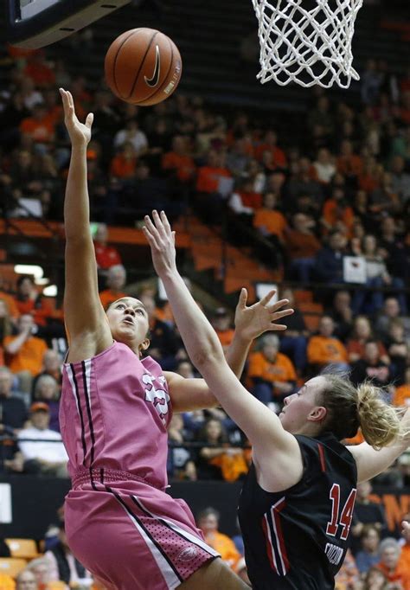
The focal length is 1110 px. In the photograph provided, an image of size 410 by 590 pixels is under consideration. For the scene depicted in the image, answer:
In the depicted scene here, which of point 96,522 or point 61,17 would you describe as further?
point 61,17

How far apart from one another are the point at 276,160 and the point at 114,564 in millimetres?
10949

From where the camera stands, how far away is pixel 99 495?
377 cm

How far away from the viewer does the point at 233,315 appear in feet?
40.6

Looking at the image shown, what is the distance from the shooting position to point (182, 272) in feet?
40.1

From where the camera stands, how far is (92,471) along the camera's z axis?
3.83 metres

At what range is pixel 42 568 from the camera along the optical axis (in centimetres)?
765

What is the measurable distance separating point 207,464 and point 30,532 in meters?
1.69

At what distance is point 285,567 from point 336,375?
722mm

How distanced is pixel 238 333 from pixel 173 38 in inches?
474

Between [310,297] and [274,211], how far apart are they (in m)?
1.17

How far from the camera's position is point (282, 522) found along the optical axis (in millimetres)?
3537

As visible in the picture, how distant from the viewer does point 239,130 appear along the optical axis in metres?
14.7

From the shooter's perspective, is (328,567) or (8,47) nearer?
(328,567)

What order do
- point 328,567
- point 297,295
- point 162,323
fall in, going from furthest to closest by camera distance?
1. point 297,295
2. point 162,323
3. point 328,567

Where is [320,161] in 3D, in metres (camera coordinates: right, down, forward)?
(1.51, -1.75, 14.60)

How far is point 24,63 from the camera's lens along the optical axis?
1348 centimetres

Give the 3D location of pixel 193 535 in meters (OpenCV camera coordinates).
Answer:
(-0.04, 0.84, 3.89)

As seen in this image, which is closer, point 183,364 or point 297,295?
point 183,364

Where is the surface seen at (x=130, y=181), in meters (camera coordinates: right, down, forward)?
(-0.85, -1.30, 12.68)

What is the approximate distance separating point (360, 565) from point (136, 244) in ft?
15.3

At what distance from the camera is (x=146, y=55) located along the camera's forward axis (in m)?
5.08

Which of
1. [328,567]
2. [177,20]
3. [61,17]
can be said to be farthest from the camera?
[177,20]
